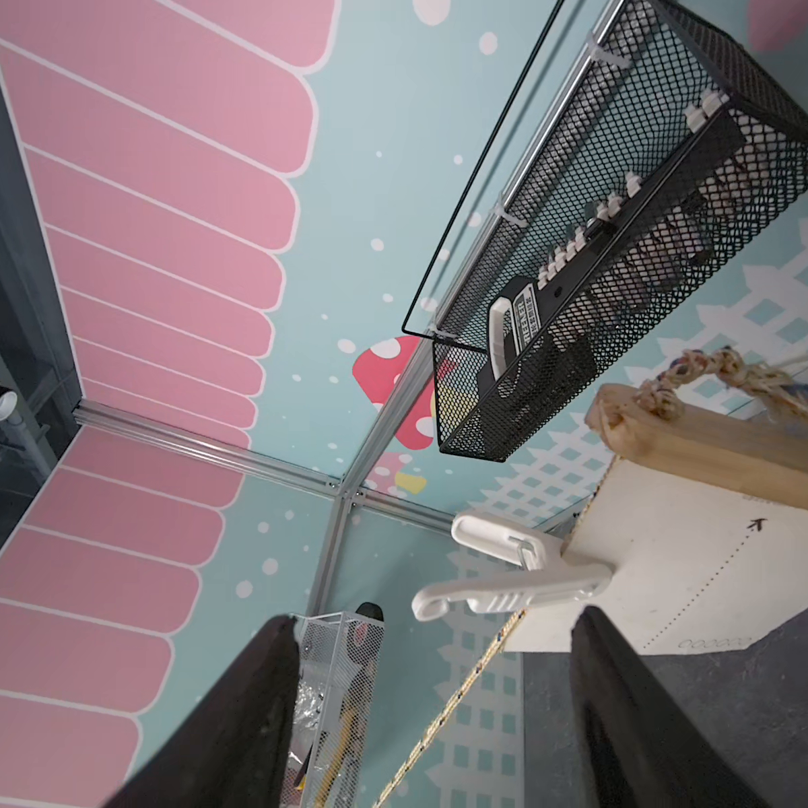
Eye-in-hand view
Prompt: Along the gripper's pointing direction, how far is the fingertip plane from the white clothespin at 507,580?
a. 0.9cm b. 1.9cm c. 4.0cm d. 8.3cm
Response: c

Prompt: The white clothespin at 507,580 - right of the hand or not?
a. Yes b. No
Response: a

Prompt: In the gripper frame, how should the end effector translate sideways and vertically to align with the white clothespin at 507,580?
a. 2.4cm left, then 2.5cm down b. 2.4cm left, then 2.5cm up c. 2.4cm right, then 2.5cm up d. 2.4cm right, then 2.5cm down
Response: d

